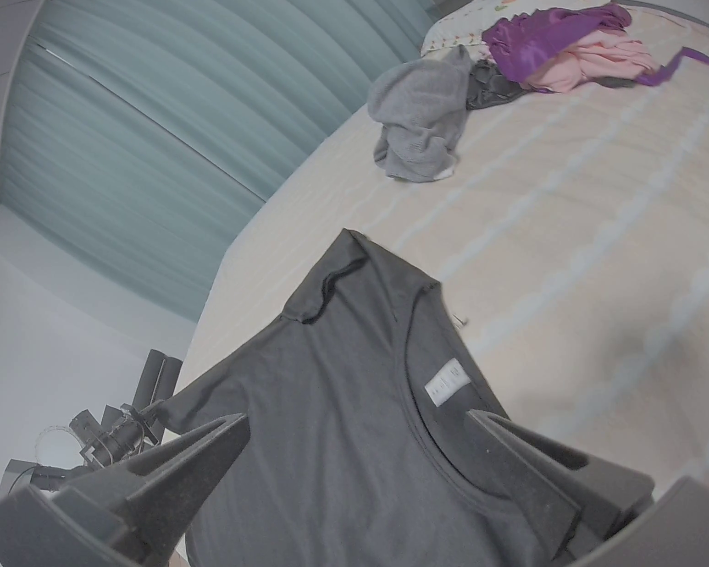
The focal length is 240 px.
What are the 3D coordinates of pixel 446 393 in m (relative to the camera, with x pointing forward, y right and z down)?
(0.154, 0.067, 0.078)

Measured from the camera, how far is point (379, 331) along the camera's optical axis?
226 millimetres

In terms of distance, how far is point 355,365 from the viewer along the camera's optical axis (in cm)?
22.5

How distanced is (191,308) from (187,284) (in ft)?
1.153

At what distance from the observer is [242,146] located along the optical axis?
4.119 ft

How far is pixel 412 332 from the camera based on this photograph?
20.1 cm

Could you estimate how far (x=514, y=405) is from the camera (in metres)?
0.122

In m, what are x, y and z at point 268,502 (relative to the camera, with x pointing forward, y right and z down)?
(0.196, -0.099, 0.248)

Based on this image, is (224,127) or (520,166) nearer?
(520,166)

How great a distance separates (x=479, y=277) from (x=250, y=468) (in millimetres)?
353

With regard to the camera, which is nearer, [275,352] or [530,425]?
[530,425]

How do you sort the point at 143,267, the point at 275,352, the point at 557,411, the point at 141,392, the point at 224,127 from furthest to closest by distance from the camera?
1. the point at 143,267
2. the point at 141,392
3. the point at 224,127
4. the point at 275,352
5. the point at 557,411

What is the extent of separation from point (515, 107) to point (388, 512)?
0.489 metres

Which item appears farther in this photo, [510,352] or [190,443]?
[510,352]

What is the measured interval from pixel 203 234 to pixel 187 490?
6.455 feet

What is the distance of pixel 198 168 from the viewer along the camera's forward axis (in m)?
1.279

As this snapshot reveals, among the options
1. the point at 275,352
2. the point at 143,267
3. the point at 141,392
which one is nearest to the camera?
the point at 275,352

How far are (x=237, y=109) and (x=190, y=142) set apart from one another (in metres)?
0.369

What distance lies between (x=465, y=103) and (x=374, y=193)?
21.6cm

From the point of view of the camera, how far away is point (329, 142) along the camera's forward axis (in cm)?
92.3

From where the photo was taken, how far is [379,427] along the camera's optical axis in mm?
173

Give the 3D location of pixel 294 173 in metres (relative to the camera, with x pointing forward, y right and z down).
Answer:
(1.097, -0.292, -0.546)

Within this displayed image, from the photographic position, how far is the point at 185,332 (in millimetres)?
2108
